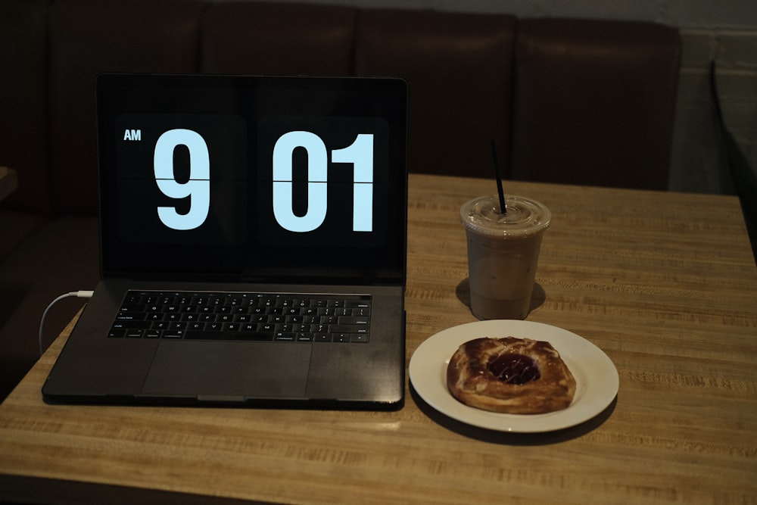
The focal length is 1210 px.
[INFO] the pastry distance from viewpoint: 3.8 feet
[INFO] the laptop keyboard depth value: 4.1 feet
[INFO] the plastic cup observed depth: 4.2 feet
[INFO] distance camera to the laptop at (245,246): 4.3 feet
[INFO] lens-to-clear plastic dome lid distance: 4.2 feet
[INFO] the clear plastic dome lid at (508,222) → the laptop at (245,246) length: 0.9 feet
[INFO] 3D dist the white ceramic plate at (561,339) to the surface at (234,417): 1.1 feet
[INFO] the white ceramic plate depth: 4.1 feet
